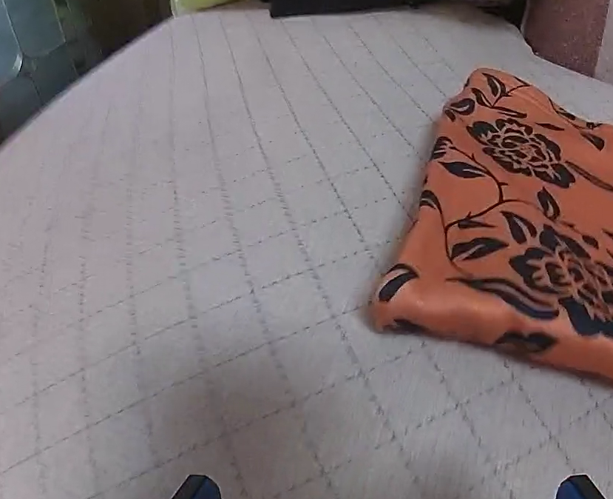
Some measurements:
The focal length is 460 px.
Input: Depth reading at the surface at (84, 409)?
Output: About 22.0 centimetres.
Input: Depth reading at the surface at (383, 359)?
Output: About 22.3 centimetres.
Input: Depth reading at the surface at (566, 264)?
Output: About 20.9 centimetres.
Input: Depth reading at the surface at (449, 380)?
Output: About 21.2 centimetres.
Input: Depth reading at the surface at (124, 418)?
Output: About 21.3 centimetres.
